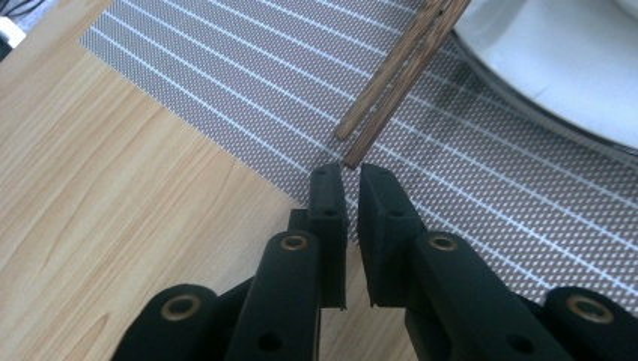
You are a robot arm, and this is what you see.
**Question:** i need the depth for the surface at (130, 78)
Round it.
**Answer:** 0.18 m.

**Question:** Tell me which of the surface at (443, 60) and the surface at (294, 30) sits nearer to the lens.
**Answer:** The surface at (443, 60).

**Question:** What's the distance to the surface at (89, 17) from the camera position? Round it.
**Answer:** 0.21 m.

**Question:** what's the real distance the surface at (294, 30) to the surface at (629, 163)
Round it.
**Answer:** 0.14 m.

**Question:** Is the surface at (301, 345) farther from the camera than the surface at (629, 163), or is it the other way around?
**Answer:** The surface at (629, 163).

**Question:** Camera distance of the surface at (494, 121)? Round it.
**Answer:** 0.12 m.

